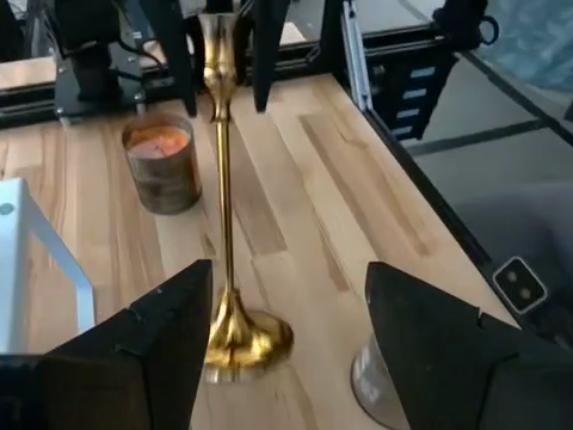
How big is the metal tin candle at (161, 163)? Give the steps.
True span ≈ 11.6 cm
Endpoints: (153, 112), (170, 213)
Span in the image = √((170 - 153)² + (213 - 112)²) = 102 px
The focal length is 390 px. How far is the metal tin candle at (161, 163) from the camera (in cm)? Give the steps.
Depth = focal length × true span / span in the image = 390 × 11.6 / 102 = 44.4 cm
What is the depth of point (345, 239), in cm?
43.2
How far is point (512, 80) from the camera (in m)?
2.172
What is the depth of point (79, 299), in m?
0.383
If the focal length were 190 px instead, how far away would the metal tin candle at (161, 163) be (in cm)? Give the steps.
Depth = focal length × true span / span in the image = 190 × 11.6 / 102 = 21.6 cm
